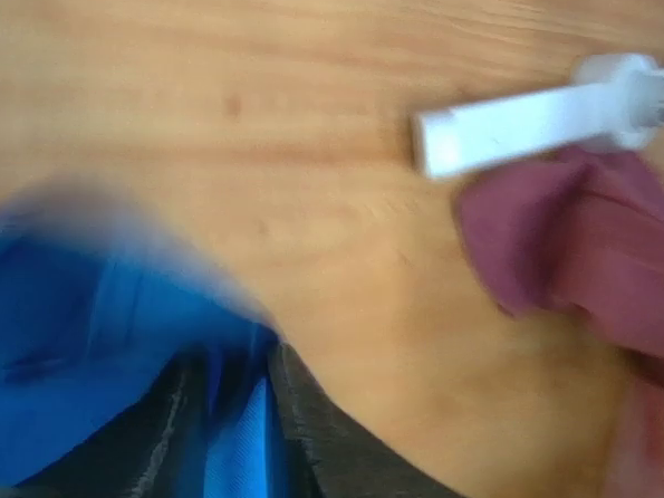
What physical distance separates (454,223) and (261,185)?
4.88 inches

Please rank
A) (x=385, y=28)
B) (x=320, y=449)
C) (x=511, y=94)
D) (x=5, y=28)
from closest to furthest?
(x=320, y=449)
(x=5, y=28)
(x=385, y=28)
(x=511, y=94)

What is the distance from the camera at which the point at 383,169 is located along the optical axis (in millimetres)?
337

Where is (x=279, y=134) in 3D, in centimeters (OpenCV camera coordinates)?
(-2.2, -4.6, 29.4)

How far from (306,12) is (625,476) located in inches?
15.13

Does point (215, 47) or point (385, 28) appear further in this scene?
point (385, 28)

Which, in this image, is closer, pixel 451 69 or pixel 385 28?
pixel 385 28

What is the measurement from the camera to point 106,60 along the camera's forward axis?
0.240m

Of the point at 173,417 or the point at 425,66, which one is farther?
the point at 425,66

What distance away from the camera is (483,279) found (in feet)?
1.286

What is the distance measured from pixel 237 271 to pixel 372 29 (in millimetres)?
126

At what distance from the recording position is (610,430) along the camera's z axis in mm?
503

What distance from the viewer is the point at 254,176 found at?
0.287 meters

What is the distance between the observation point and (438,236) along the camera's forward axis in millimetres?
366

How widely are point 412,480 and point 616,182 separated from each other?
0.345 m

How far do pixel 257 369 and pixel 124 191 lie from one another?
0.422 ft

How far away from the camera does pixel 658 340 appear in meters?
0.363

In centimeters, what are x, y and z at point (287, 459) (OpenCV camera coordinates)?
(-0.6, 2.6, 8.9)

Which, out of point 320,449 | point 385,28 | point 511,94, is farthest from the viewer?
point 511,94

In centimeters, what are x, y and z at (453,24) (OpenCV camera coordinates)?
(5.7, -10.9, 36.3)

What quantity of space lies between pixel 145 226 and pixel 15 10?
0.083 m

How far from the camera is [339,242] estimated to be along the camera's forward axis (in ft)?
1.055

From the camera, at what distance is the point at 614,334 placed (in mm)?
376
